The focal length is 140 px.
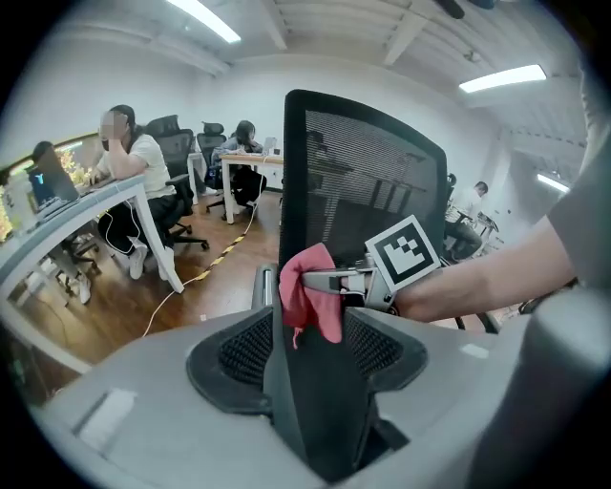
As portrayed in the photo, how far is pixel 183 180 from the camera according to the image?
0.710 metres

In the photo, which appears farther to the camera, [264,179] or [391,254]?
[264,179]

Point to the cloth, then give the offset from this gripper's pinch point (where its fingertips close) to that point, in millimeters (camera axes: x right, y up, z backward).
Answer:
(310, 297), offset (-3, -42, -118)

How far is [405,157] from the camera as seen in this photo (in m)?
0.304

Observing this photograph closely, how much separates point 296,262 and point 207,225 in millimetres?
1694

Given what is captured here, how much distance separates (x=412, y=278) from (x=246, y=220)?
1.795 m

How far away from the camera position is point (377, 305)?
15.2 cm

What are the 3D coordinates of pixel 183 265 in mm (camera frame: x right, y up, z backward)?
(-1029, -218, -968)

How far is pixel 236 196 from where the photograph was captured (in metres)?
1.653

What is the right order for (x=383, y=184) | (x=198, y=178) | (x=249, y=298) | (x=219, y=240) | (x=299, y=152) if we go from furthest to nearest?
(x=198, y=178), (x=219, y=240), (x=249, y=298), (x=383, y=184), (x=299, y=152)

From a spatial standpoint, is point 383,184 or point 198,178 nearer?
point 383,184

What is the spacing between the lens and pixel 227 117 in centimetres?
202.0

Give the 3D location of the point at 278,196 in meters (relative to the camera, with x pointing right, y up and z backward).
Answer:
(-0.533, 0.791, -2.518)

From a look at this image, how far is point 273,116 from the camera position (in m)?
1.992

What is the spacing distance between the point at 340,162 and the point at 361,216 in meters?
0.127

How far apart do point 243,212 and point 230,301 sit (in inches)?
51.57

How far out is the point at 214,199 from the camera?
6.801ft

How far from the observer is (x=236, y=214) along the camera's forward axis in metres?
1.764
